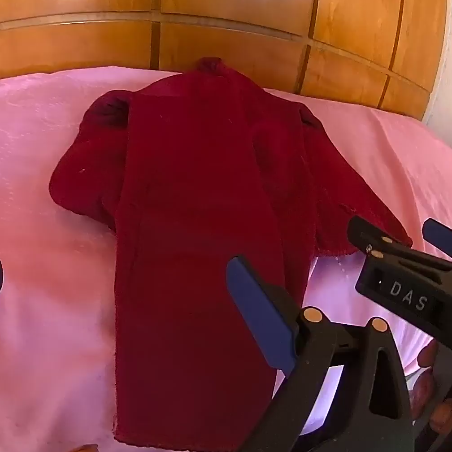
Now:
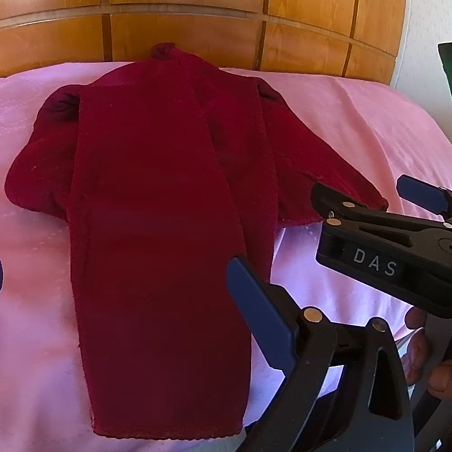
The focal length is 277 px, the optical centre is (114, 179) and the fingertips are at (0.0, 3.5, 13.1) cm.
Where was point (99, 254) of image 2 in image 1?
[147, 265]
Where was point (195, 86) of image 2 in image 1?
[247, 108]
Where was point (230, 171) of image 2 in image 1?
[274, 196]
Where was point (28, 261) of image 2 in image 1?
[68, 262]
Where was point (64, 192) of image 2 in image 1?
[113, 198]
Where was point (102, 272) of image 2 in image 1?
[148, 284]
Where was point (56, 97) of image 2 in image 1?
[104, 100]
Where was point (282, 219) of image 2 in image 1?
[318, 248]
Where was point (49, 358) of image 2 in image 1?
[81, 361]
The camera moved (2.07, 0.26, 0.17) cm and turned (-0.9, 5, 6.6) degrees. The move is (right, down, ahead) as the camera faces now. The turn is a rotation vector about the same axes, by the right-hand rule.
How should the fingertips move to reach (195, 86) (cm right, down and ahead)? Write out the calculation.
Same point in image 1: (247, 108)
Lens distortion: too large to triangulate
Depth ≈ 32.8 cm
Right of the camera ≈ 10.4 cm
Down from the camera ≈ -11.8 cm
From the fingertips = (right, down, depth) − fingertips = (10.4, -11.8, 32.8) − (0.0, 3.5, 13.1) = (10.4, -15.3, 19.7) cm
Between the fingers? no
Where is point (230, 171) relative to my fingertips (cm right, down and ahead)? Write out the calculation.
Same point in image 1: (274, 196)
Lens distortion: too large to triangulate
Depth ≈ 22.9 cm
Right of the camera ≈ 10.3 cm
Down from the camera ≈ -0.6 cm
From the fingertips = (right, down, depth) − fingertips = (10.3, -0.6, 22.9) − (0.0, 3.5, 13.1) = (10.3, -4.1, 9.8) cm
Between the fingers? no
